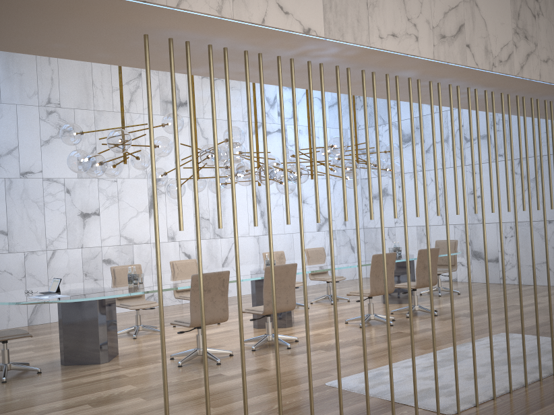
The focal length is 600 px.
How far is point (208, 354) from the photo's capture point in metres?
6.52

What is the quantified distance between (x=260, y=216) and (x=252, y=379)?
7.60 metres

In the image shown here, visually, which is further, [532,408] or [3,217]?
[3,217]

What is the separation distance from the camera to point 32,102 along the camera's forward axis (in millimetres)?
10145

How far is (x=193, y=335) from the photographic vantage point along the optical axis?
8192 millimetres

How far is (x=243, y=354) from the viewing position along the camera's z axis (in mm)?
3218

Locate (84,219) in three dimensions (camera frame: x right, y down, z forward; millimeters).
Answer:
(-3457, 224, 10605)

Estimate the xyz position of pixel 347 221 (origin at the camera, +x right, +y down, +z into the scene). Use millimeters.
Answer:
(1739, 361, 14871)

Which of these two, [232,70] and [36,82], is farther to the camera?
[36,82]

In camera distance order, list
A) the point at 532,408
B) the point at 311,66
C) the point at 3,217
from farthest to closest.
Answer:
the point at 3,217 → the point at 532,408 → the point at 311,66

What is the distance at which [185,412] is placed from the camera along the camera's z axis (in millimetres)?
4753

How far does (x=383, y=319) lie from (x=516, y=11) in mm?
4723

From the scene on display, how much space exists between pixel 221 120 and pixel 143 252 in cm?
332

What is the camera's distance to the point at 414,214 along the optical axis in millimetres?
14007

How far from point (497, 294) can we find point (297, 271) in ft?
15.6

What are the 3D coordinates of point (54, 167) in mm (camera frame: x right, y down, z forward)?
(-3882, -702, 10319)

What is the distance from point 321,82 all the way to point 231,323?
19.9 ft

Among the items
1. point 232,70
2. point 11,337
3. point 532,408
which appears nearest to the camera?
point 232,70

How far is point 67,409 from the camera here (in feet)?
16.3

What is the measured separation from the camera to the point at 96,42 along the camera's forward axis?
318 centimetres

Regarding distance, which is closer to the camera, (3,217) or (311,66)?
(311,66)

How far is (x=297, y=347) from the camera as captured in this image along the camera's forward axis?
23.1 ft

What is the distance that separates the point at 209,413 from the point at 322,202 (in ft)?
37.6
